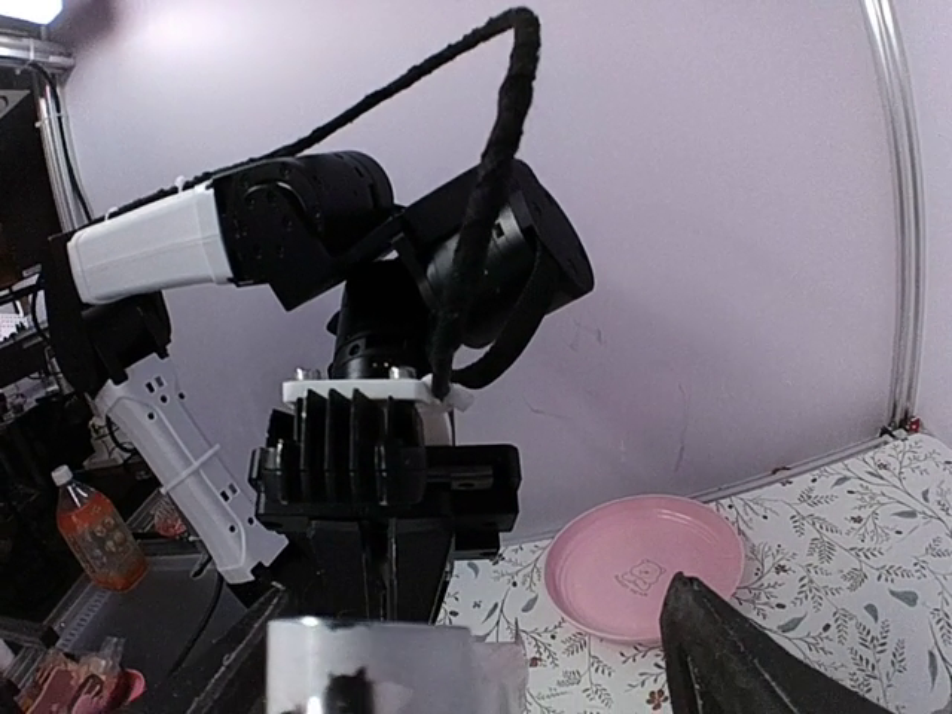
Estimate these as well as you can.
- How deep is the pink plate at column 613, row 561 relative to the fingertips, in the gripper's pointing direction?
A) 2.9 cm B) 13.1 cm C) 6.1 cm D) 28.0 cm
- D) 28.0 cm
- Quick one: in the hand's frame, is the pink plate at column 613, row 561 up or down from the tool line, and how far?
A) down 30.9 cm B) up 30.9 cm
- A) down 30.9 cm
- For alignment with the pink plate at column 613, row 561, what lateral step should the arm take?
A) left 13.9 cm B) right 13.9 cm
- B) right 13.9 cm
